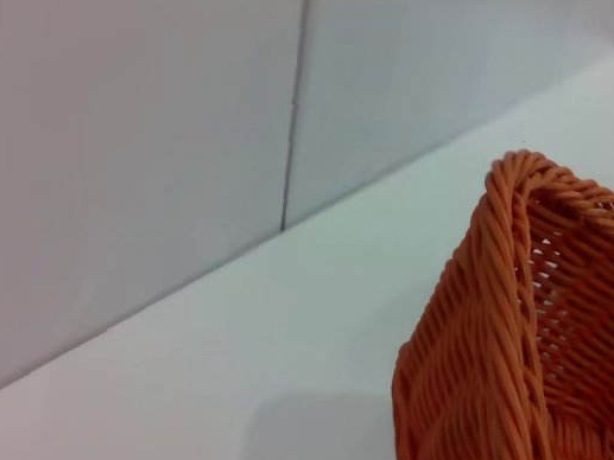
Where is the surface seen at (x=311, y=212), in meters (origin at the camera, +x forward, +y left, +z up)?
(0.611, -0.004, 0.015)

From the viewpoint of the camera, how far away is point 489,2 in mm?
623

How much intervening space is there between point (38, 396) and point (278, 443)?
0.15m

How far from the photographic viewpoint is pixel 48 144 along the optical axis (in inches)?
15.05

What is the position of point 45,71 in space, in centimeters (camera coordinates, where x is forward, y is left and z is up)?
(35.9, 12.6, 7.7)

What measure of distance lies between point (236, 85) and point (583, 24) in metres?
0.50

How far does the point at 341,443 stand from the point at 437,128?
1.157ft

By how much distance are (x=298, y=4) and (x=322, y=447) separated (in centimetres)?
27.5

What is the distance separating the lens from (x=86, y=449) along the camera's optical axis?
1.385 ft

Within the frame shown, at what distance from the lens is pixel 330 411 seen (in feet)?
1.49

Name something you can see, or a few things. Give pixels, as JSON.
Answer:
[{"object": "orange basket", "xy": [573, 368]}]

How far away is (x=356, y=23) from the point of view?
0.51 m

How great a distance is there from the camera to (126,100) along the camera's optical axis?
1.321 feet

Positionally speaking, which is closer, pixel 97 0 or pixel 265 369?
pixel 97 0

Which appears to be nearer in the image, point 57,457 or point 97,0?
point 97,0

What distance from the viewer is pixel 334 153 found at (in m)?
0.58

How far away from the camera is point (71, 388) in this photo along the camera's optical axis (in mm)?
454

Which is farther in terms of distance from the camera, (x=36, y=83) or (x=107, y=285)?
(x=107, y=285)
